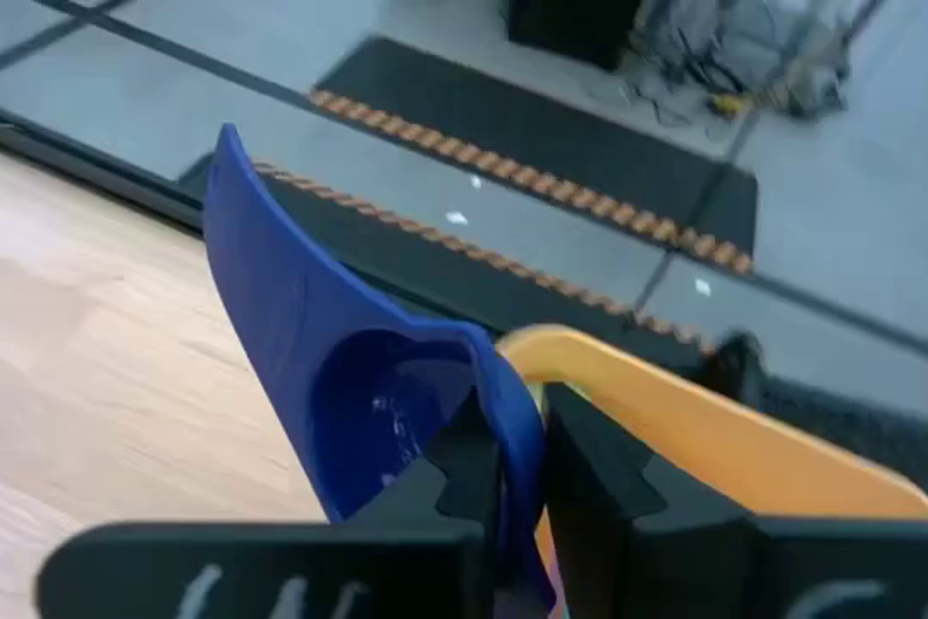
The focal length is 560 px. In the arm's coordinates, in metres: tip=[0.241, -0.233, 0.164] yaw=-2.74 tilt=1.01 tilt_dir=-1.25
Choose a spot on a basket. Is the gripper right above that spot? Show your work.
Basket: at (729, 437)
Where the gripper would land: (427, 587)
Error right in the picture ≈ 0.123 m
Error up in the picture ≈ 0.050 m
Picture right, in the arm's axes = (cos(yaw), sin(yaw)) = (cos(-2.74), sin(-2.74)) = (-0.920, -0.391)
Picture up, in the arm's axes = (-sin(yaw), cos(yaw)) = (0.391, -0.920)
Move = error right × picture right + error up × picture up = 0.123 × (-0.920, -0.391) + 0.050 × (0.391, -0.920) = (-0.094, -0.094) m
New position = tip + move = (0.241, -0.233) + (-0.094, -0.094) = (0.147, -0.327) m
Length of the move = √((-0.094)² + (-0.094)²) = 0.133 m
Lined up (within 0.02 m)? 0.133 ≥ 0.02, so no
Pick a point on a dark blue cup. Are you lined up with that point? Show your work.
Dark blue cup: at (361, 413)
Where the gripper would land: (427, 587)
Error right in the picture ≈ -0.029 m
Error up in the picture ≈ 0.000 m
Picture right, in the arm's axes = (cos(yaw), sin(yaw)) = (cos(-2.74), sin(-2.74)) = (-0.920, -0.391)
Picture up, in the arm's axes = (-sin(yaw), cos(yaw)) = (0.391, -0.920)
Move = error right × picture right + error up × picture up = -0.029 × (-0.920, -0.391) + 0.000 × (0.391, -0.920) = (0.027, 0.011) m
New position = tip + move = (0.241, -0.233) + (0.027, 0.011) = (0.268, -0.222) m
Length of the move = √(0.027² + 0.011²) = 0.029 m
Lined up (within 0.02 m)? 0.029 ≥ 0.02, so no
